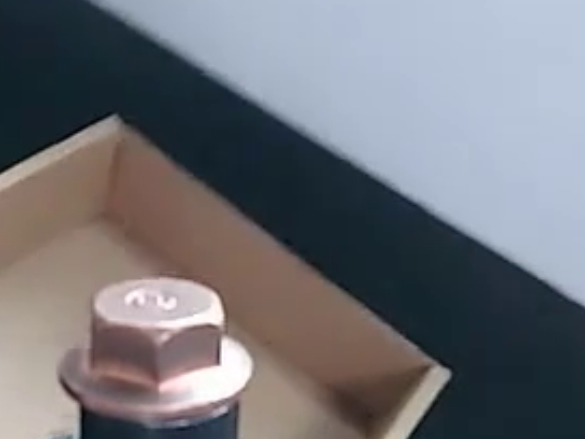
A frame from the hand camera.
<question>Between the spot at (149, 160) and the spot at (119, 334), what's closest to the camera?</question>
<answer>The spot at (119, 334)</answer>
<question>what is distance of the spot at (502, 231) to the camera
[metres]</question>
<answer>Roughly 0.512 m</answer>
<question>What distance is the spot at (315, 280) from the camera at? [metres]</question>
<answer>Roughly 0.388 m</answer>
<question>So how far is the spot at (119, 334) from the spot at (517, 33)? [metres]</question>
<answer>Roughly 0.385 m</answer>
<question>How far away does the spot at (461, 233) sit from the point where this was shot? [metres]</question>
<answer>Roughly 0.522 m</answer>
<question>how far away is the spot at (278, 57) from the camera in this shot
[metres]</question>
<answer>Roughly 0.517 m</answer>
